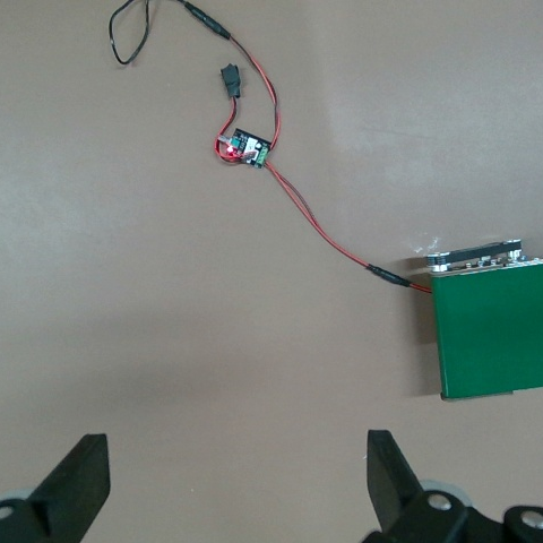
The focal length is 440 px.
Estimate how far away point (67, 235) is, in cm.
58.4
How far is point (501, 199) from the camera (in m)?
0.556
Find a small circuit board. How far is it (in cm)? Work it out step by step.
Position in the image: (253, 147)
Edges: (230, 141), (266, 156)
Size in pixels = √((266 - 230)² + (156 - 141)²) = 39 px
True size ≈ 4.8 cm
Distance = focal length · true size / size in pixels = 440 · 4.8 / 39 = 54.2 cm
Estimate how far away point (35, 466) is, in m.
0.629
